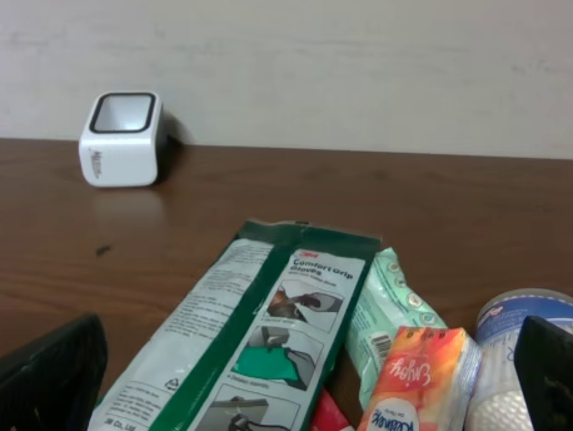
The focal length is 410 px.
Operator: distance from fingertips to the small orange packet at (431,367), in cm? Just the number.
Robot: 15.9
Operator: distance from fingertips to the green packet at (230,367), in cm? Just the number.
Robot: 18.1
